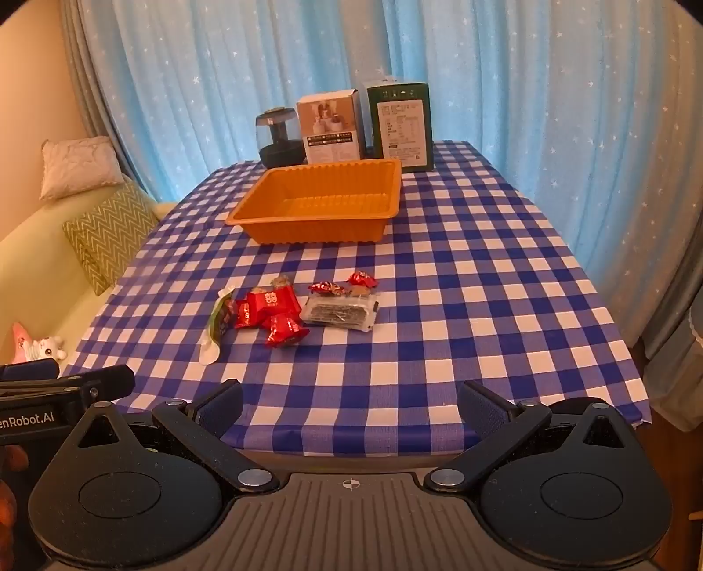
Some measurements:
Okay, pixel column 117, row 282 versus pixel column 455, row 279: which one's closer to the camera? Answer in JSON.
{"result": "pixel column 455, row 279"}
What is the depth value of pixel column 425, row 261 (centimetres)? Answer in JSON.
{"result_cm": 45.0}
Tell which is farther away: pixel column 182, row 504 or pixel column 396, row 305. Answer in JSON.
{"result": "pixel column 396, row 305"}
Tell me if pixel column 123, row 351 is nearer to the camera than 90 centimeters. Answer in JSON.
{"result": true}
